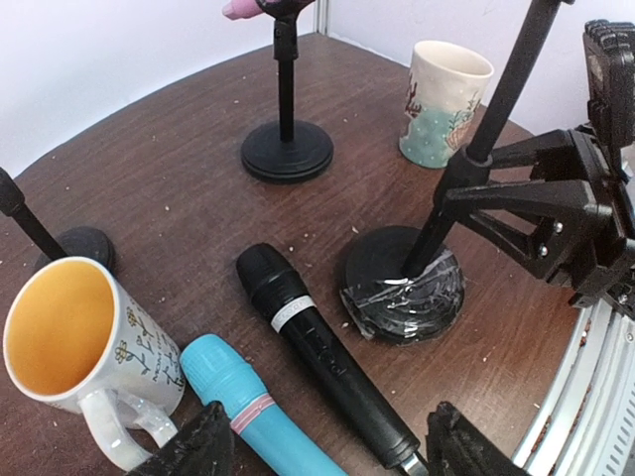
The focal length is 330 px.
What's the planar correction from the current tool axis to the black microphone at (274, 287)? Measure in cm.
In the tool frame, pointing the fingers straight at the black microphone at (274, 287) calls for a shift of 4 centimetres left and 4 centimetres down.
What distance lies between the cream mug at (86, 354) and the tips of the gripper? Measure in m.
Something like 0.21 metres.
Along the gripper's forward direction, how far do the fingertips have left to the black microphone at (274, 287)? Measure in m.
Approximately 0.15 metres.
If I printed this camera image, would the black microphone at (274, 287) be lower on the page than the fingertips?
No.
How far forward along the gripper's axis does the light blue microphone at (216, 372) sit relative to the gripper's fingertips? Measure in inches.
I'd say 4 inches.
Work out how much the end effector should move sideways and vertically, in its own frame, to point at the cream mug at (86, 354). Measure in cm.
The sideways and vertical offset from the gripper's axis to the cream mug at (86, 354) is 18 centimetres left and 7 centimetres down.
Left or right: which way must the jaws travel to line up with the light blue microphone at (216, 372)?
Confirmed: left.
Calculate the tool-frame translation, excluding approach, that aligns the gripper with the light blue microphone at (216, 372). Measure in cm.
To center the light blue microphone at (216, 372) on the tool axis, the gripper moves 8 centimetres left and 7 centimetres down.
